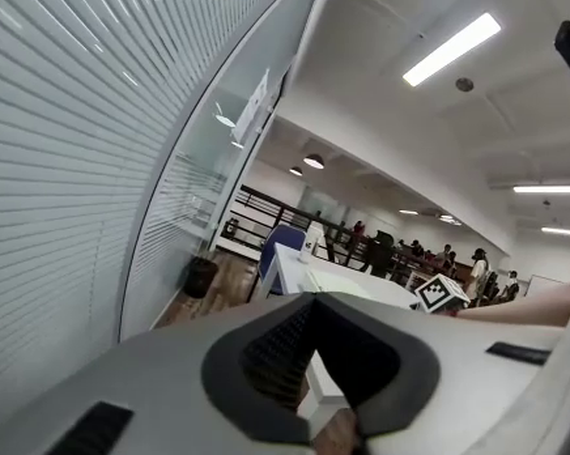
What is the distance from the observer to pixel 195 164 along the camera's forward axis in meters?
0.816

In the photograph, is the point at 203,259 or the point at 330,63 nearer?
the point at 203,259

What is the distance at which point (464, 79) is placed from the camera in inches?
42.07

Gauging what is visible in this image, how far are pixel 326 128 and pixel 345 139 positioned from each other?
33.7 centimetres

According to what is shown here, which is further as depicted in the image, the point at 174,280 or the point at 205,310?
the point at 205,310

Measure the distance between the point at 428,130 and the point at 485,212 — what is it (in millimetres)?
2456

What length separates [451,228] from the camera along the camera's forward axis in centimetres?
411.1

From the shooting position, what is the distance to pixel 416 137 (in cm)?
270.7

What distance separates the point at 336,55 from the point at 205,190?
270.1 centimetres

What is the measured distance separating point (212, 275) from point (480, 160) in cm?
466.3

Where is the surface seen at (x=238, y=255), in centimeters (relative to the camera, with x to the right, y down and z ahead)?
(-66.3, 40.9, 283.8)

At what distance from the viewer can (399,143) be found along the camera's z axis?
271.7cm

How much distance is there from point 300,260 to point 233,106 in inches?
34.80

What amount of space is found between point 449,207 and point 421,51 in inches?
109.60

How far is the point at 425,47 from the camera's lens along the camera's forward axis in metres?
1.364

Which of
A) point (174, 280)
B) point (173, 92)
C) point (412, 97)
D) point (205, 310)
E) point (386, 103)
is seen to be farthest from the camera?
point (386, 103)

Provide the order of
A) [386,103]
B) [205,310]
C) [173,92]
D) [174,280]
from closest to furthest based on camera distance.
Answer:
[173,92] < [174,280] < [205,310] < [386,103]

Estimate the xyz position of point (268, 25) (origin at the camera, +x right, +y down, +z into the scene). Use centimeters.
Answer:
(-9.7, -89.7, 61.6)

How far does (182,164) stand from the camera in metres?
0.686

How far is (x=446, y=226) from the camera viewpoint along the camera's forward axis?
414.5cm

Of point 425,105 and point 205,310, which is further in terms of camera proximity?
point 425,105

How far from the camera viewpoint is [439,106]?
209.2cm

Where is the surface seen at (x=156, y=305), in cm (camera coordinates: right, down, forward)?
(-73.5, 46.1, 103.0)
